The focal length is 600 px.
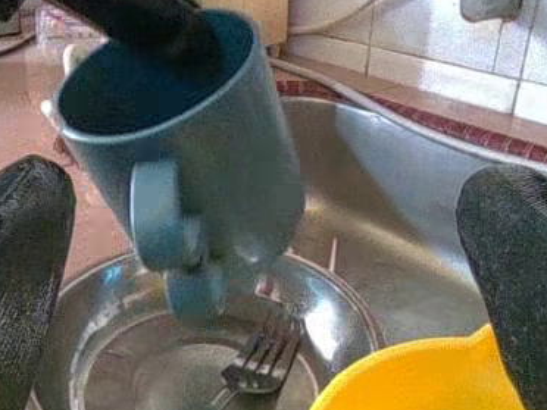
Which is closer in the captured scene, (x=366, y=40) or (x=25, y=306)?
(x=25, y=306)

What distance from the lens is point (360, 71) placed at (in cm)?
71.8

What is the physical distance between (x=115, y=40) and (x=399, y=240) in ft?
1.49

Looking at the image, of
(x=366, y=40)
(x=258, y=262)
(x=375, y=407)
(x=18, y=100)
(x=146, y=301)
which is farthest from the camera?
(x=366, y=40)

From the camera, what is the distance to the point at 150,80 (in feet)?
0.79

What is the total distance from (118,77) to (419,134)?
39.5 cm

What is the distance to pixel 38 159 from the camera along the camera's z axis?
0.09 m

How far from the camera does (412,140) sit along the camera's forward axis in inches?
23.01

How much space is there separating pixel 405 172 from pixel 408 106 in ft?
0.23

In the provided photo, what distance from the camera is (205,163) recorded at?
0.19 m

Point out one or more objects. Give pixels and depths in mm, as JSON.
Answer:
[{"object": "dark blue mug", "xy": [178, 155], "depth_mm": 183}, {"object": "fork", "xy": [261, 369], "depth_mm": 258}]

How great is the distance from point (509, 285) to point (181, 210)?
0.12 meters

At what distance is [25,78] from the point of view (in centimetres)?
66.6

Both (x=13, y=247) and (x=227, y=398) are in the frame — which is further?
(x=227, y=398)

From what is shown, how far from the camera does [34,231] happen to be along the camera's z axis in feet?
0.26

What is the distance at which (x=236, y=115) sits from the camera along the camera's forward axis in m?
0.19

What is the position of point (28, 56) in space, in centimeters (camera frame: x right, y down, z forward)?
(-32.8, -19.8, 75.7)

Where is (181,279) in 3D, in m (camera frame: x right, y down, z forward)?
(-0.031, 0.025, 0.199)
